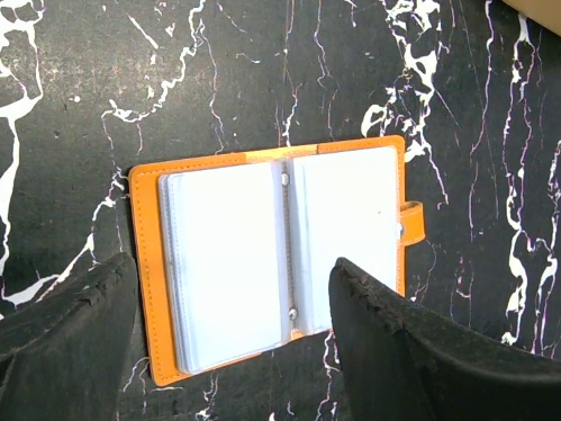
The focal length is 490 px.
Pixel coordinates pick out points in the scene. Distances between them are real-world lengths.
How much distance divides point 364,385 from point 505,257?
298 millimetres

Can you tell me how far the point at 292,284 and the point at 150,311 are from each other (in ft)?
0.248

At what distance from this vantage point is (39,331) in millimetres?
82

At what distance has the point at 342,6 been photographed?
0.260 metres

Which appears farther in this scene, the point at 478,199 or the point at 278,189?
the point at 478,199

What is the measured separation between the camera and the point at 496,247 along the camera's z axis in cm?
36.0

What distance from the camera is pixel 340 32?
0.261m

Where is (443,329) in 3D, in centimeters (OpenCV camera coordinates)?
(2.9, 2.2, 9.1)

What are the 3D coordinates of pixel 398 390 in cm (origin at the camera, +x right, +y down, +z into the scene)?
(2.0, 3.1, 8.7)

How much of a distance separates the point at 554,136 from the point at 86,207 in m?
0.347

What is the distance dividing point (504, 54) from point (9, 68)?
0.305m

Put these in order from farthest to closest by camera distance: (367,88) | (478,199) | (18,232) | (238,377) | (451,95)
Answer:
(478,199) → (451,95) → (367,88) → (238,377) → (18,232)

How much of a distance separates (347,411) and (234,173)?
0.555 feet

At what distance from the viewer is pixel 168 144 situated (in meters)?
0.217

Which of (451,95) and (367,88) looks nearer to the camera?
(367,88)

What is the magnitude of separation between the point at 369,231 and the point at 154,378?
135mm

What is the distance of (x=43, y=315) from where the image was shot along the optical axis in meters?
0.090

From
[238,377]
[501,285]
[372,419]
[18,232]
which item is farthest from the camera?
[501,285]

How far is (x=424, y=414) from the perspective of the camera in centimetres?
7.5

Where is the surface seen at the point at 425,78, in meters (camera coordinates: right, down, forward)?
(0.087, -0.080, 0.300)

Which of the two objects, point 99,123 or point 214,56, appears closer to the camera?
point 99,123

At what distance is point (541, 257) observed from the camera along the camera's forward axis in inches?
15.50

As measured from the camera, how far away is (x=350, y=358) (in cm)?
12.1
